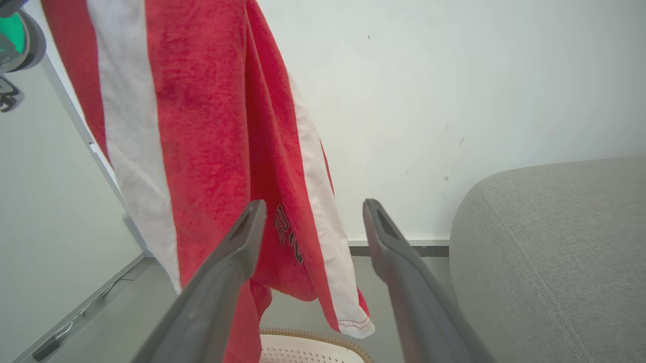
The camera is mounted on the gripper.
quick check: the spot at pixel (83, 202) or the spot at pixel (591, 136) closer to cam?

spot at pixel (591, 136)

Report the point-to-point distance between the spot at pixel (73, 256) and the spot at pixel (542, 16). Give it in m. No need to be exact. Leave out the unit.

1.32

Say the depth of the spot at pixel (384, 175). Give it in m. No need to be exact. Leave out the unit.

0.63

Camera-wise, the spot at pixel (73, 306) or the spot at pixel (542, 16), which is closer?

spot at pixel (542, 16)

Find out if the spot at pixel (73, 256) is farther than 0.6 m from the camera
Reply YES or NO.

YES

What is the true 3D distance from the spot at pixel (591, 136) to the spot at pixel (558, 157) (m)? No need to be exact. Leave out the unit.

0.07

How far is the spot at pixel (73, 306) away from the spot at pixel (83, 202) (m)? No need to be exact. Leave out the unit.

0.33

Is the spot at pixel (558, 157) less than 0.2 m out from the lens? Reply YES or NO.

NO

